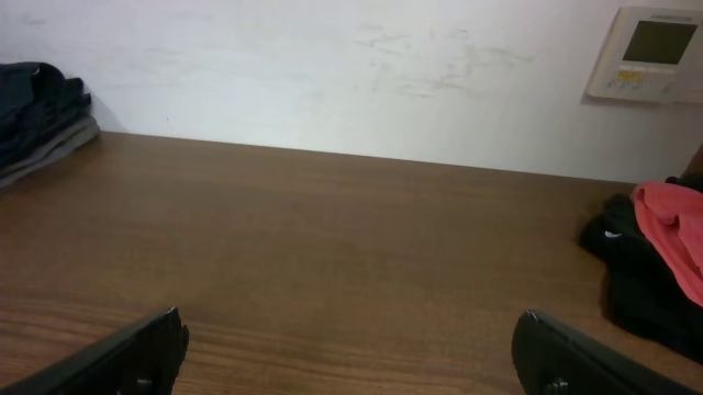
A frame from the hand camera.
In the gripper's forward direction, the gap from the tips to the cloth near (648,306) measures 19.1 cm.
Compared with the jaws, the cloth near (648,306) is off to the right.
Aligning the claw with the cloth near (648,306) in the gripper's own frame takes 28.3 cm to the right and 16.3 cm down.
